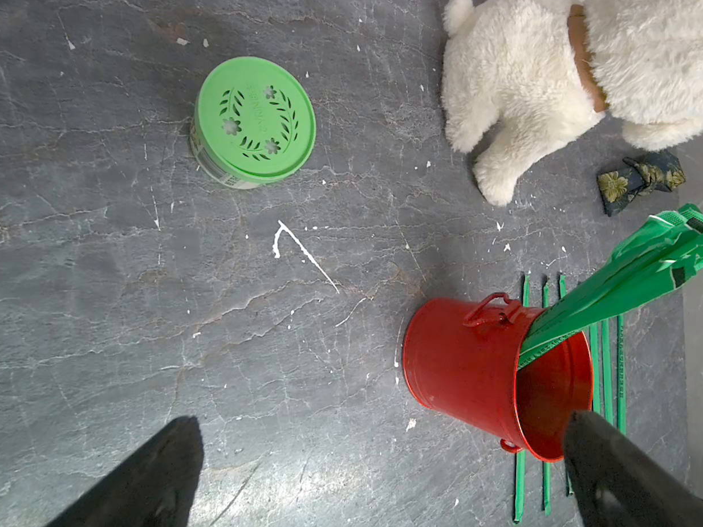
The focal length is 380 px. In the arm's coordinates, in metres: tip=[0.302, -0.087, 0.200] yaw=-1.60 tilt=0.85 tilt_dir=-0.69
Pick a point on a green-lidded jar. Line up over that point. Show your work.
Green-lidded jar: pixel (255, 129)
Spot straight below the gripper: (220, 351)
Error right in the image ≈ -0.001 m
Error up in the image ≈ 0.121 m
Image right, in the arm's axes = (cos(yaw), sin(yaw)) = (cos(-1.60), sin(-1.60)) = (-0.029, -1.000)
Image up, in the arm's axes = (-sin(yaw), cos(yaw)) = (1.000, -0.029)
Move = error right × image right + error up × image up = -0.001 × (-0.029, -1.000) + 0.121 × (1.000, -0.029) = (0.121, -0.003) m
Target = tip + move = (0.302, -0.087) + (0.121, -0.003) = (0.423, -0.090) m
Distance to move = √(0.121² + (-0.003)²) = 0.121 m
Already lined up (within 0.02 m)? 0.121 ≥ 0.02, so no
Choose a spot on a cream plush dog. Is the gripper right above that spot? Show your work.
Cream plush dog: pixel (669, 27)
Spot straight below the gripper: (220, 351)
Error right in the image ≈ 0.230 m
Error up in the image ≈ 0.196 m
Image right, in the arm's axes = (cos(yaw), sin(yaw)) = (cos(-1.60), sin(-1.60)) = (-0.029, -1.000)
Image up, in the arm's axes = (-sin(yaw), cos(yaw)) = (1.000, -0.029)
Move = error right × image right + error up × image up = 0.230 × (-0.029, -1.000) + 0.196 × (1.000, -0.029) = (0.189, -0.236) m
Target = tip + move = (0.302, -0.087) + (0.189, -0.236) = (0.491, -0.323) m
Distance to move = √(0.189² + (-0.236)²) = 0.302 m
Lined up (within 0.02 m)? 0.302 ≥ 0.02, so no
